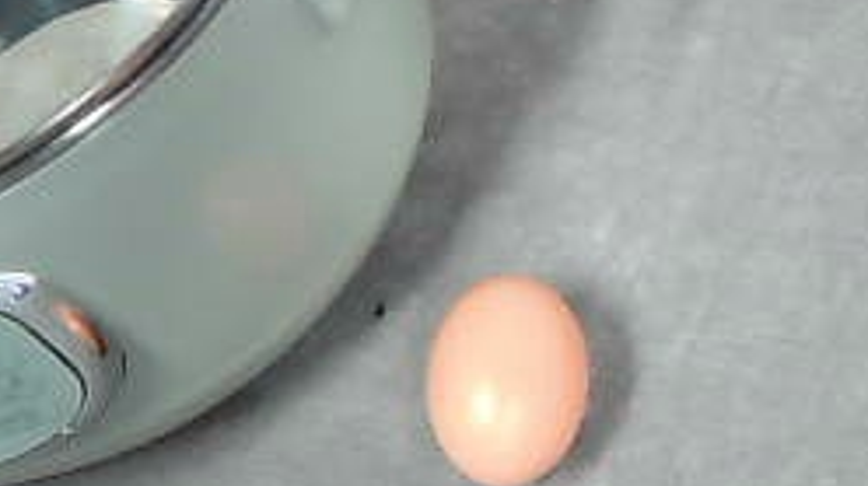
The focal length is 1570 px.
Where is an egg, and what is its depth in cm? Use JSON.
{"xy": [512, 372], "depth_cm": 40.2}
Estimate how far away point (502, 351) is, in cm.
40.4
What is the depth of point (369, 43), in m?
0.416
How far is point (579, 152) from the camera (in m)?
0.479
